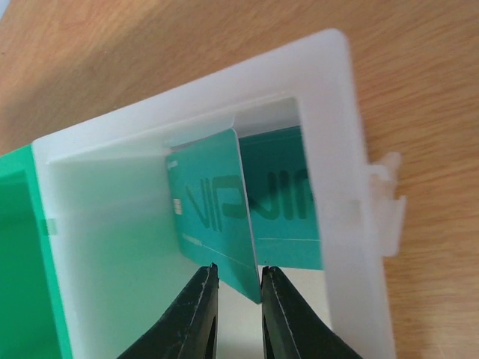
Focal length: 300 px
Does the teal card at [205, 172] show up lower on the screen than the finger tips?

no

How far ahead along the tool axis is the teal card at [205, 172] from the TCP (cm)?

3.6 cm

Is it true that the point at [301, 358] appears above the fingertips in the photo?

no

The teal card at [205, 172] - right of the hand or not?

no

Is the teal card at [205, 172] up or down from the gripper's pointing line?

up

